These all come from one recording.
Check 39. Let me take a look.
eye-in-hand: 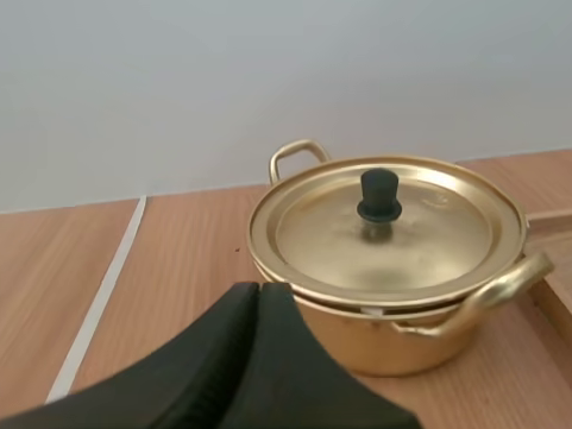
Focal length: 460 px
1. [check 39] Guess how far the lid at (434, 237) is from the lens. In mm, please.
265
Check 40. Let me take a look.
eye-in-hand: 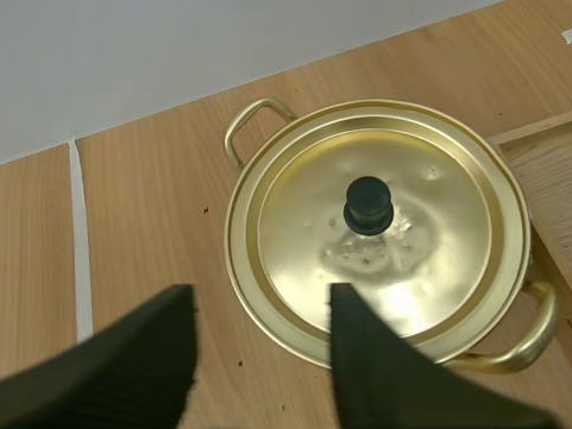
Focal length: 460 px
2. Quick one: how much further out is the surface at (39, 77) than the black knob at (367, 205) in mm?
126
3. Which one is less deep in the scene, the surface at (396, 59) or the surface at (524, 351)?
surface at (524, 351)
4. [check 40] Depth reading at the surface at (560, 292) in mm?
282
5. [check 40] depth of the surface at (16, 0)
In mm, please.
305
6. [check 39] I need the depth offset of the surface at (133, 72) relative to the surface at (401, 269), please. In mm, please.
189
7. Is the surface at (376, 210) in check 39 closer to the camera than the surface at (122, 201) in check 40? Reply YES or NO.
YES
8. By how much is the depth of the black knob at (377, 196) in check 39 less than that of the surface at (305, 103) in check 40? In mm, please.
125
